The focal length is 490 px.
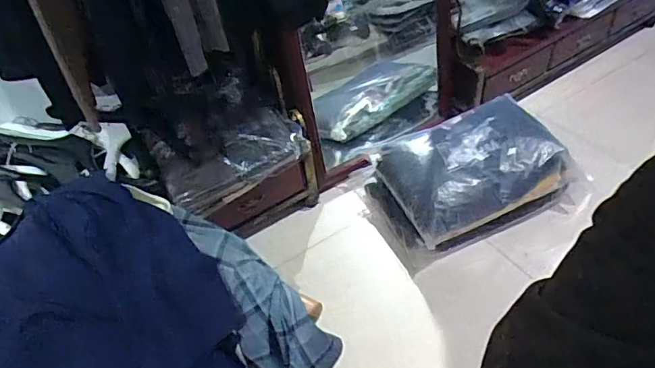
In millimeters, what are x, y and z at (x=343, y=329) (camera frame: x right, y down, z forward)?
(42, 385, 1283)

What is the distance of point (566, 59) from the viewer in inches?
72.04

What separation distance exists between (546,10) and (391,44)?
3.317ft

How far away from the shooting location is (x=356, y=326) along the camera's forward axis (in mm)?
1286

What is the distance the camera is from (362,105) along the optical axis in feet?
5.570

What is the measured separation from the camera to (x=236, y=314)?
1.743 feet

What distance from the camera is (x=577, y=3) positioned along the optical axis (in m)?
1.712

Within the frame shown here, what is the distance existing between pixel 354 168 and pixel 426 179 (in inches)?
12.18

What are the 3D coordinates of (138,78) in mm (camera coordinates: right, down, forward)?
(-472, -264, 1219)

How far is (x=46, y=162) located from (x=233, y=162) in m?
0.489

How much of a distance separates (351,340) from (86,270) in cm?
89.1

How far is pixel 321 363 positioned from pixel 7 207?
104.8 centimetres

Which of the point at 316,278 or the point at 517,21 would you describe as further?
the point at 517,21

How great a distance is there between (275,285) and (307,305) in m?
0.043

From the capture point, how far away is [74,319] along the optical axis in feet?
1.476

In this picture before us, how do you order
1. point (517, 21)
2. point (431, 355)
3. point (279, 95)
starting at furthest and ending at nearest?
1. point (517, 21)
2. point (279, 95)
3. point (431, 355)

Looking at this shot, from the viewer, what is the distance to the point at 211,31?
3.219 feet

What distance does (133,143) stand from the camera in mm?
1341

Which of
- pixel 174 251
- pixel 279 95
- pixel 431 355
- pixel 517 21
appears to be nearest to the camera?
pixel 174 251

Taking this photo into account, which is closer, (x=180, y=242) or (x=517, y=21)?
(x=180, y=242)

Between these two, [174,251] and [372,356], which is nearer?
[174,251]

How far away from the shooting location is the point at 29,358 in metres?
0.427

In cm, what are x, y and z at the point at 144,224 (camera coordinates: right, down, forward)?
(-19.8, 4.4, 52.8)
